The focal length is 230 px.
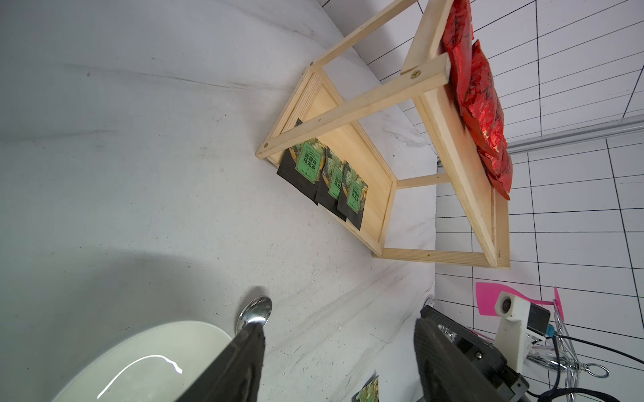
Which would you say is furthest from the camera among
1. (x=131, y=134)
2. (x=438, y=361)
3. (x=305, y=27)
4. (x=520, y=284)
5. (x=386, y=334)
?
(x=520, y=284)

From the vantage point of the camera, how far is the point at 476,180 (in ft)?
0.900

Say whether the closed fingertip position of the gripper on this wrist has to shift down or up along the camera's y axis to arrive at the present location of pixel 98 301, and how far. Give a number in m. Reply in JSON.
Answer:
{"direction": "down", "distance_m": 0.023}

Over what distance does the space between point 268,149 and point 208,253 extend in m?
0.128

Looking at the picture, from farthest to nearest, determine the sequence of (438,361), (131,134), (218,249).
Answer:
(218,249)
(131,134)
(438,361)

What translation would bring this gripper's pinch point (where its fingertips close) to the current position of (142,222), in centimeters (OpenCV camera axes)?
(-17.0, -3.3, 10.5)

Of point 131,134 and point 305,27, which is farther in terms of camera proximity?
point 305,27

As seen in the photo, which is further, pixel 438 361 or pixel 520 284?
pixel 520 284

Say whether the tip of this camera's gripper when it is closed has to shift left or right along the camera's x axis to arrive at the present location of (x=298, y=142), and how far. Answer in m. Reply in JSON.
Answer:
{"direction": "left", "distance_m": 0.037}

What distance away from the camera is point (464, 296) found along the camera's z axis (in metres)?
0.725

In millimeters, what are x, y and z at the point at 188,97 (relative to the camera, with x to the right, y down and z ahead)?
(-152, -102, 235)

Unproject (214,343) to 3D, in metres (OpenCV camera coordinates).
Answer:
(-0.102, 0.115, 0.195)

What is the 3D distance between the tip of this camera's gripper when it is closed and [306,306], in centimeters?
26.2

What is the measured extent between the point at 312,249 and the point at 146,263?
8.03 inches

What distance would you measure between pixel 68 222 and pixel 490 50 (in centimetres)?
68.7

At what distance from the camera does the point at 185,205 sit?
0.745ft

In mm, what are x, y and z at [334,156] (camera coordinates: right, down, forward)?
(3, -70, 375)

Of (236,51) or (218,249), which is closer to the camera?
(218,249)

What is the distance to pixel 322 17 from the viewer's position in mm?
414

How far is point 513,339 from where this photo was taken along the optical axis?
26.7 centimetres

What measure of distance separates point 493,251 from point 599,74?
1.676 ft

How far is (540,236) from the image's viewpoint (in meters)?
0.650

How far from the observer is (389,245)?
54.3 cm

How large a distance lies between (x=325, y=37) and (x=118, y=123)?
35.7 cm

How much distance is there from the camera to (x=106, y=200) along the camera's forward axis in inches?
7.26

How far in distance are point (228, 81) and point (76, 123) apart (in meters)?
0.143

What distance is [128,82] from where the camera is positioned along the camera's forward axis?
20.0 cm
